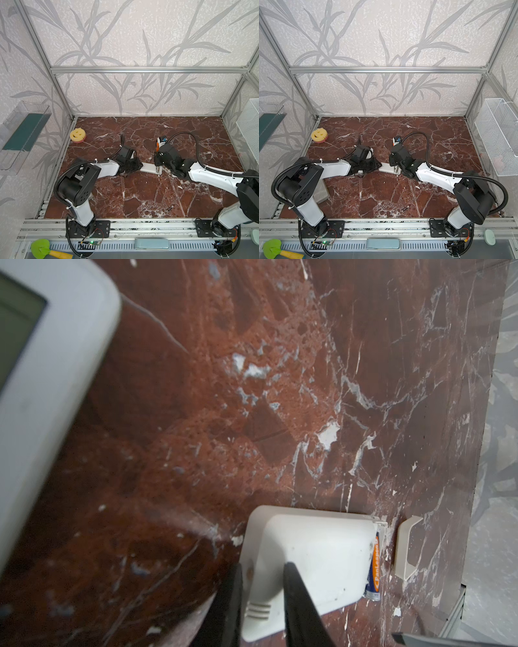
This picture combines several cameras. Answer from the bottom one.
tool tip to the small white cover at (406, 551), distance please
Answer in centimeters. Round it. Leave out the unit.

18

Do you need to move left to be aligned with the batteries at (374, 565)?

No.

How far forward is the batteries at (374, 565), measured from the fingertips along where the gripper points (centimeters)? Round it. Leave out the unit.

4

